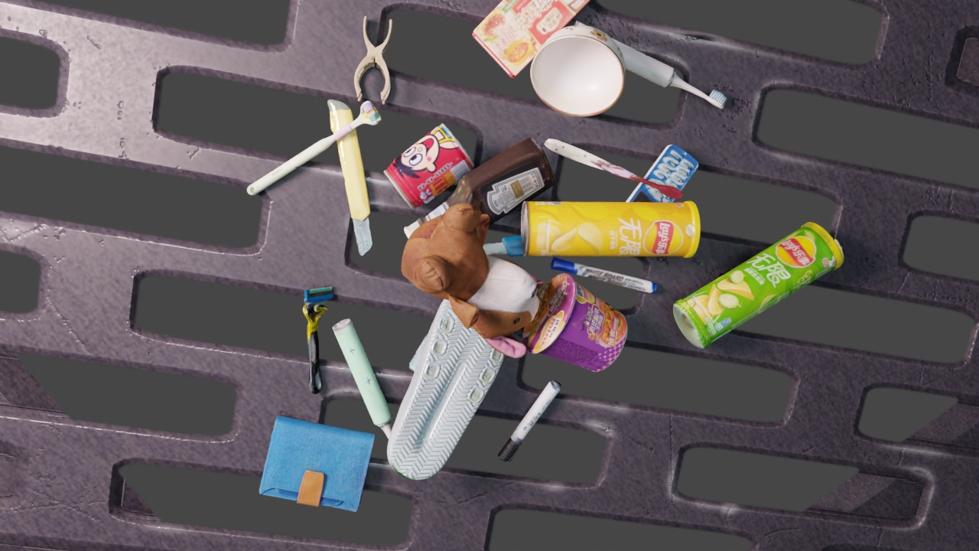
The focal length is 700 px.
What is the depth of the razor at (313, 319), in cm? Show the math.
Edges: (321, 288), (312, 393)
True span parallel to the image plane ~ 13.5 cm
Span in the image = sqrt((321 - 312)**2 + (393 - 288)**2) = 105 px
Distance = focal length * true span / span in the image = 700 * 13.5 / 105 = 90.0 cm
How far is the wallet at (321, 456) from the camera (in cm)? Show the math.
Edges: (267, 454), (366, 474)
True span parallel to the image plane ~ 13.3 cm
Span in the image = sqrt((366 - 267)**2 + (474 - 454)**2) = 101 px
Distance = focal length * true span / span in the image = 700 * 13.3 / 101 = 92.2 cm
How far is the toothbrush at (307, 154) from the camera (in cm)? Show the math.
Edges: (251, 195), (374, 106)
True span parallel to the image plane ~ 18.6 cm
Span in the image = sqrt((374 - 251)**2 + (195 - 106)**2) = 152 px
Distance = focal length * true span / span in the image = 700 * 18.6 / 152 = 85.7 cm
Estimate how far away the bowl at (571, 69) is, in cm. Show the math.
Edges: (529, 69), (624, 69)
True span parallel to the image plane ~ 11.5 cm
Span in the image = 624 - 529 = 95 px
Distance = focal length * true span / span in the image = 700 * 11.5 / 95 = 84.7 cm
